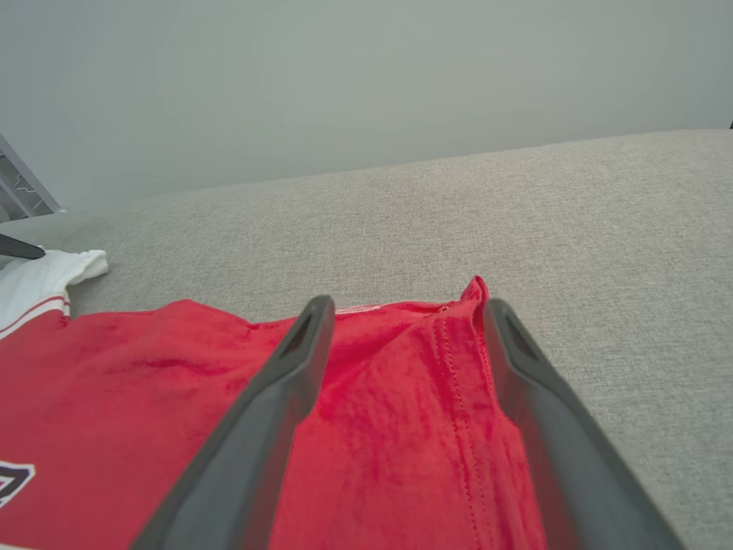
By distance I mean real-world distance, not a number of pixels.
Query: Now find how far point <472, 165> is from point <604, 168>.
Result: approximately 3.9 in
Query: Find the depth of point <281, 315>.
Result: approximately 8.1 in
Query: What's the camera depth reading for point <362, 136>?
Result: approximately 20.2 in
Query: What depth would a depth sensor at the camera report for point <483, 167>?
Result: approximately 11.7 in
